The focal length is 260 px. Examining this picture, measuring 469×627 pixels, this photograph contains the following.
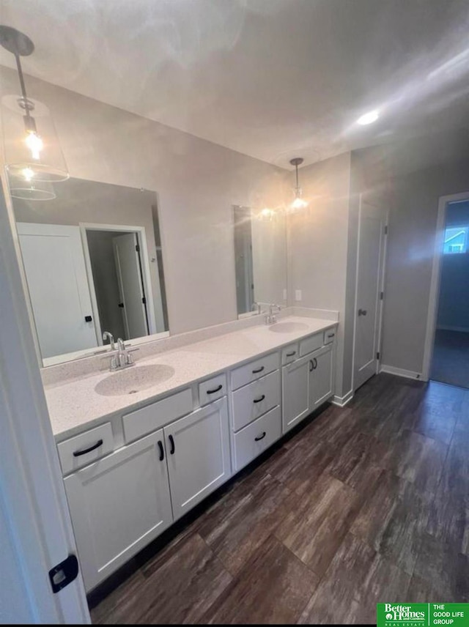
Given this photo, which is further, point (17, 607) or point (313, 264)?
point (313, 264)

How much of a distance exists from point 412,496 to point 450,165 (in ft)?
9.98

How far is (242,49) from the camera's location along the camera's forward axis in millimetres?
1157

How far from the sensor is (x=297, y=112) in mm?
1636

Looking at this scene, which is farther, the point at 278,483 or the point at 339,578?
the point at 278,483

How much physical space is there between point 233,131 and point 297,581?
255cm

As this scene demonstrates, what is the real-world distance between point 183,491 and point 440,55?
8.29 ft

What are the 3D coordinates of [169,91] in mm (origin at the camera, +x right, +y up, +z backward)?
(-346, 1188, -1395)

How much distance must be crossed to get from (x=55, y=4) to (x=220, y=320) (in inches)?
70.4

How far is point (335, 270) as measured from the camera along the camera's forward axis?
2.48m

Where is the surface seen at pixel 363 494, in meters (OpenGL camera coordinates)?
(0.81, -1.13, -1.63)

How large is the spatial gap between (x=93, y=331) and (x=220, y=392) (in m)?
0.83

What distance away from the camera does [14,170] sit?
1.22 meters

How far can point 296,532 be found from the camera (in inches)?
55.7

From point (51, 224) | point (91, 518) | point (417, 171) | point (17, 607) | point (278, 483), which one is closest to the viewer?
point (17, 607)

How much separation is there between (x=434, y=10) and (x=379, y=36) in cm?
19

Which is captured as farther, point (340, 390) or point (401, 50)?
point (340, 390)

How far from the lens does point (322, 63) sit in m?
1.26

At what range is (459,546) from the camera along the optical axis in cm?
133

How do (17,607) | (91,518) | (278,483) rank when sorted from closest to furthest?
(17,607) < (91,518) < (278,483)

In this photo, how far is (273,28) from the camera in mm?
1069

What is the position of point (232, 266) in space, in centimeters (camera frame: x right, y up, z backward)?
(-2, 40, -223)

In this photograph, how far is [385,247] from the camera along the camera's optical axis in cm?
309
